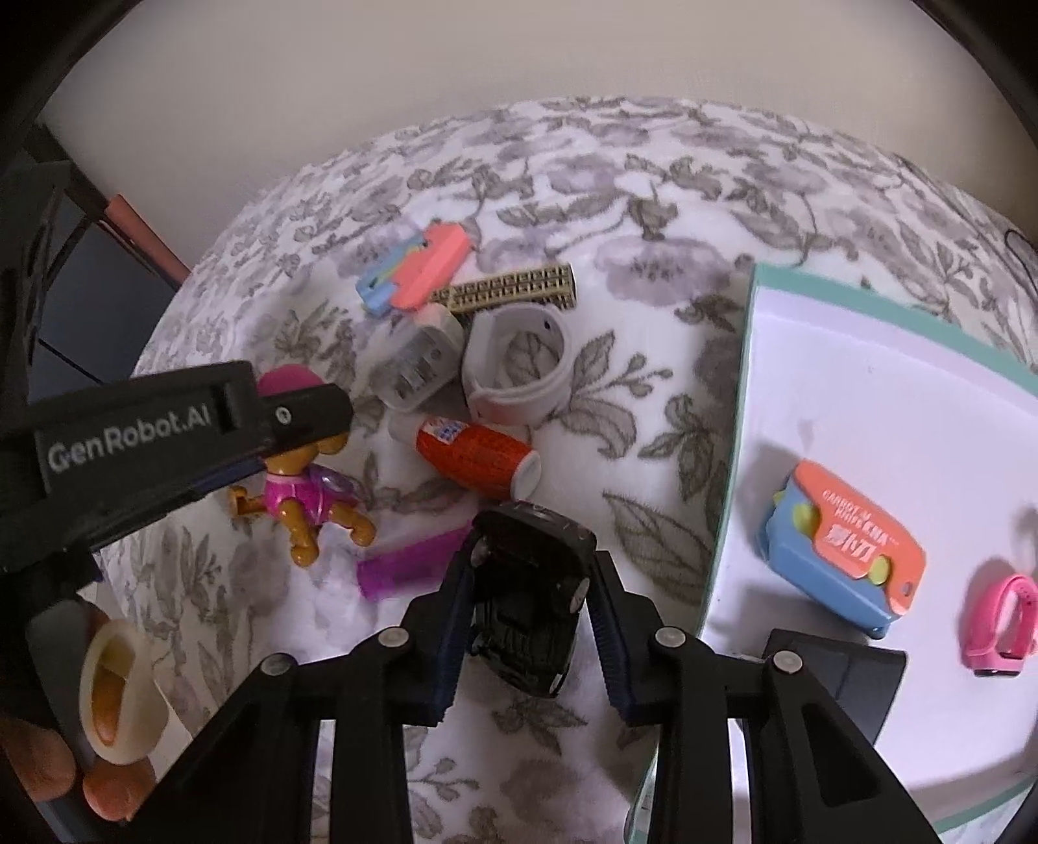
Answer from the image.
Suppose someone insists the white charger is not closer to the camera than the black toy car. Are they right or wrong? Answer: right
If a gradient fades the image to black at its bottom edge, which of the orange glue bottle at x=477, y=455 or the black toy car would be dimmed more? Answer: the black toy car
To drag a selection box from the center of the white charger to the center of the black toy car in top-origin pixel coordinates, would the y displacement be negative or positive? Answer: positive
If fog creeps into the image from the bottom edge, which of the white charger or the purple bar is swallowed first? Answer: the purple bar
